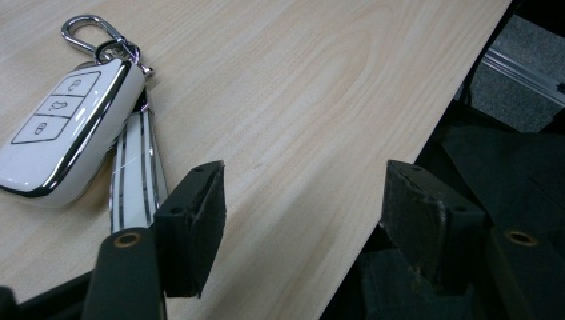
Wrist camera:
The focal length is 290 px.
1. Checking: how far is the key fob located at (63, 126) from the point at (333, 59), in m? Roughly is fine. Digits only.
0.13
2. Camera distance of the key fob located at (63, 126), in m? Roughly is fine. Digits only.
0.11
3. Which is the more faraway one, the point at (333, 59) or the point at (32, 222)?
point at (333, 59)
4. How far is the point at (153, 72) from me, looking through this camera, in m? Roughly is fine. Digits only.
0.15
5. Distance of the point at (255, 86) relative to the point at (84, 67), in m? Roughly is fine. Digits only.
0.08
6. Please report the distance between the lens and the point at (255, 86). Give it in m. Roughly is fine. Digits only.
0.15
